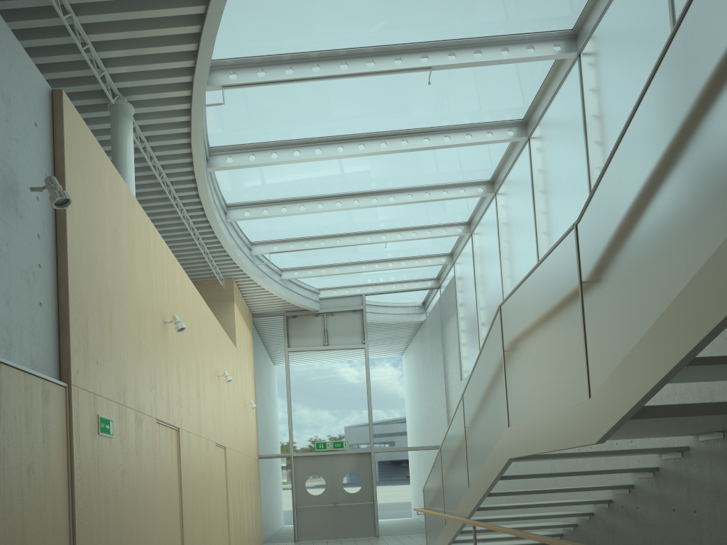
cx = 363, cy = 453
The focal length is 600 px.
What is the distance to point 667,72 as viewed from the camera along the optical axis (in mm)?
2449

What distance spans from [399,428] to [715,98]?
1283 cm

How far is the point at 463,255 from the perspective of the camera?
1258cm

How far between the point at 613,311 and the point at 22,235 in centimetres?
342

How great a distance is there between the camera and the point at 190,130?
6794 mm

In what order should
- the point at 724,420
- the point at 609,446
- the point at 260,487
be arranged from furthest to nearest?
the point at 260,487 > the point at 609,446 > the point at 724,420

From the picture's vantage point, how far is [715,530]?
15.6ft

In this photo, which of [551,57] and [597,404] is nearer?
[597,404]

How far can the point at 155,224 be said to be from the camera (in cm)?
911

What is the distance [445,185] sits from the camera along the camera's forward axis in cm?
1005

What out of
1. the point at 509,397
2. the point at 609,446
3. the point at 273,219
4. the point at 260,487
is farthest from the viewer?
the point at 260,487

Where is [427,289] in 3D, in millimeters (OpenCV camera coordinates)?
(1604, -4120, 15230)

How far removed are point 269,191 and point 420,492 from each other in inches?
313

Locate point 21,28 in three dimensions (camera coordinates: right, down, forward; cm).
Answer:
(-284, -353, 501)

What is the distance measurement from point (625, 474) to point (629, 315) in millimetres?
3681

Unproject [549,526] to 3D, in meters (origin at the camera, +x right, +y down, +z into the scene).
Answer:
(2.27, 0.90, 7.39)

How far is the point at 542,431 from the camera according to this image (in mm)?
4034

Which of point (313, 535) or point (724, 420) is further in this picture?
point (313, 535)

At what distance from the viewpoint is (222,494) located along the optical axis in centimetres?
966

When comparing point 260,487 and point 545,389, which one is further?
point 260,487

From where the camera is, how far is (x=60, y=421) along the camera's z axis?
155 inches

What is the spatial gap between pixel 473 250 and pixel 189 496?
768 centimetres

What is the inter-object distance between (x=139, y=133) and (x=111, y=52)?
1297 mm
